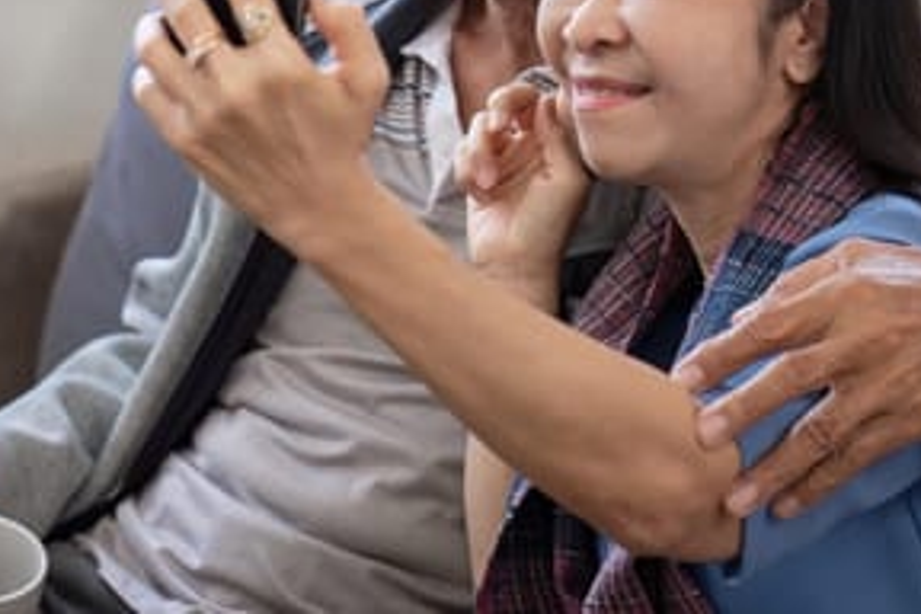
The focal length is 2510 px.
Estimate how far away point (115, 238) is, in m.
2.061
